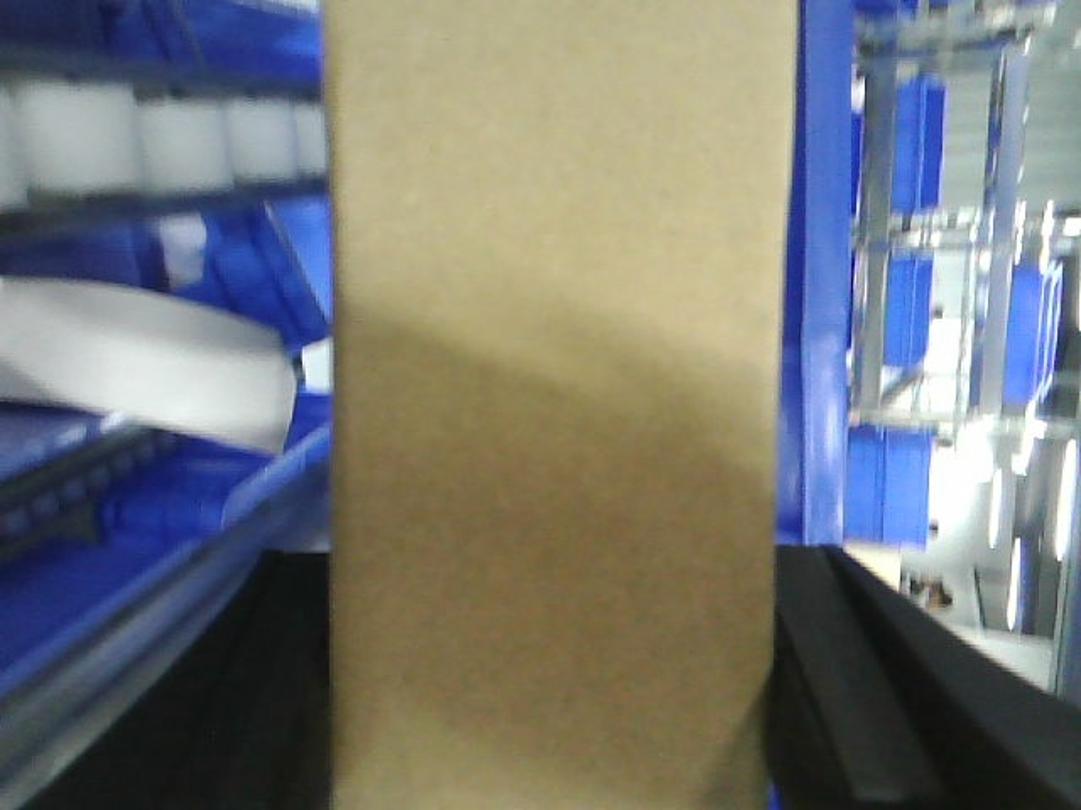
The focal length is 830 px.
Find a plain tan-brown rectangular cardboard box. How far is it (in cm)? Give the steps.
Location: (558, 407)
Opposite edges: (335, 405), (776, 405)
Size in pixels = 776 - 335 = 441 px
Physical size ≈ 4.9 cm
Distance = focal length · physical size / size in pixels = 830 · 4.9 / 441 = 9.2 cm
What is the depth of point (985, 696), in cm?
7.3
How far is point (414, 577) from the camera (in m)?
0.093
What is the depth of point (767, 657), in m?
0.092
